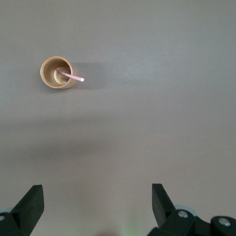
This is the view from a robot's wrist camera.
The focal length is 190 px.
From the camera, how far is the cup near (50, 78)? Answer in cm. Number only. 54.8
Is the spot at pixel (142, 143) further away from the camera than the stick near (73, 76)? yes
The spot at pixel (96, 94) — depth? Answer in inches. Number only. 24.3
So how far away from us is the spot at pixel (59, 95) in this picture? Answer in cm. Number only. 61.2
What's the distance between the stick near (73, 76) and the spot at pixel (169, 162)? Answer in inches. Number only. 16.9
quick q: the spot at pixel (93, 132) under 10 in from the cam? no
